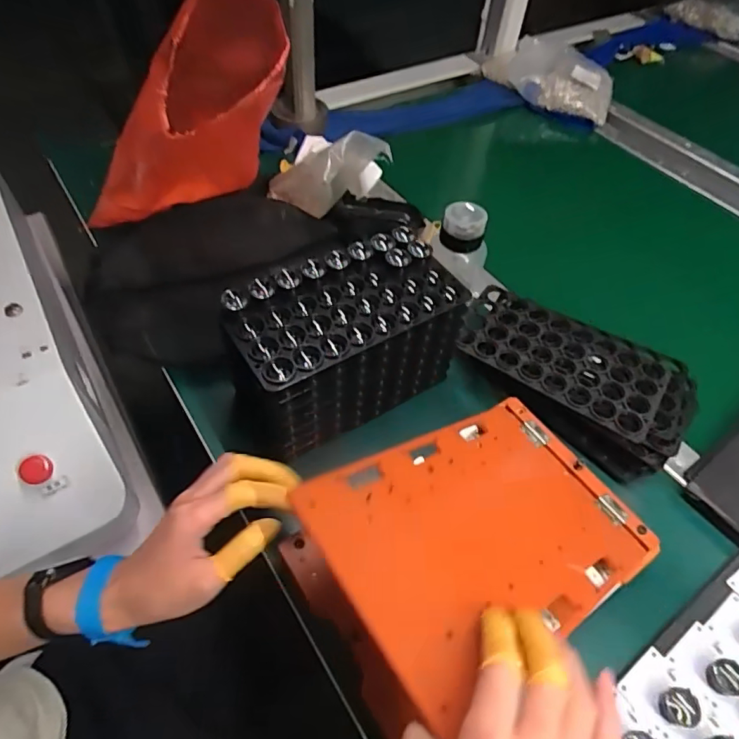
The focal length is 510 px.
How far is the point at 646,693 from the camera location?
36.1cm

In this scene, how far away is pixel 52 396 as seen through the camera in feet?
1.779

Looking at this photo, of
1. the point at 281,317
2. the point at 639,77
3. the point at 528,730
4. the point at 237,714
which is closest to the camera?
the point at 528,730

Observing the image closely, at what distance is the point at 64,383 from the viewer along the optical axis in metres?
0.548

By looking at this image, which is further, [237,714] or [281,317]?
[237,714]

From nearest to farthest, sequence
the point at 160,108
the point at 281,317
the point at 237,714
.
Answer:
the point at 281,317 → the point at 160,108 → the point at 237,714

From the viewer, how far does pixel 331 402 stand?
1.408 feet

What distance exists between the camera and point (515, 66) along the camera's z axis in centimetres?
92.6

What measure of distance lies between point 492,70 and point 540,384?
761mm

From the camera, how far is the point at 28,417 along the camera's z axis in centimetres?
53.0

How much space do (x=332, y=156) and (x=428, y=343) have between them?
0.245 m

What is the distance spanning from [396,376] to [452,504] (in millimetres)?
144

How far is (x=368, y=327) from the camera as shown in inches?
16.07

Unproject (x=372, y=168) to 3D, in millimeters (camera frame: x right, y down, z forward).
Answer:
(5, -260, 656)

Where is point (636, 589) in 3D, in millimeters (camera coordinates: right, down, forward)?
(213, 175, 404)

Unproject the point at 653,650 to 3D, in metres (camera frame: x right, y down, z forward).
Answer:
(0.212, 0.209, 0.378)

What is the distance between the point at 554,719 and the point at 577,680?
2.9 centimetres

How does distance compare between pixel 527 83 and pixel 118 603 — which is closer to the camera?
pixel 118 603

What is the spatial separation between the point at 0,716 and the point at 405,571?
1.365 feet

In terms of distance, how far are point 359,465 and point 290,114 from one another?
0.637 m

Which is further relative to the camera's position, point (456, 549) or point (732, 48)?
point (732, 48)

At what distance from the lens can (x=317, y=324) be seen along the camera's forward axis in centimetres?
40.4

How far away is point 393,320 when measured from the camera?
41.0 cm
